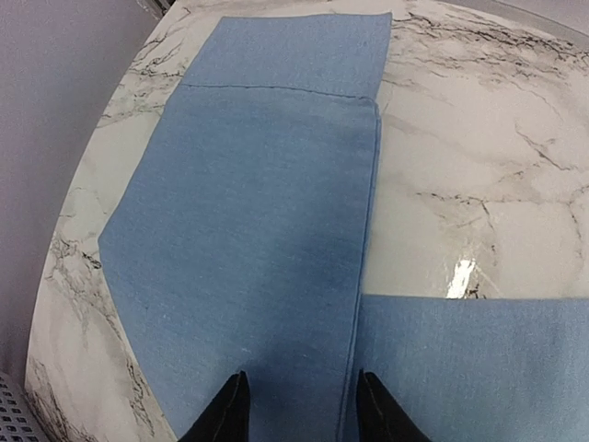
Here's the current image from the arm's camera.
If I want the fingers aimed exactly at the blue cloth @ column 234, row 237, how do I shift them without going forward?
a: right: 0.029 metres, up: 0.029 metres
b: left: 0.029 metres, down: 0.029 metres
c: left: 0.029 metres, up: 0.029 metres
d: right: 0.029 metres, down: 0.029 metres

c: left: 0.029 metres, up: 0.029 metres

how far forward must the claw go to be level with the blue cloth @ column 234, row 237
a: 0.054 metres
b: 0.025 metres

a: 0.054 metres

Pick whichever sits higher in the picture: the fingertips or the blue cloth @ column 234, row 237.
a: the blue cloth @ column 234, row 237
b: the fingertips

a: the blue cloth @ column 234, row 237

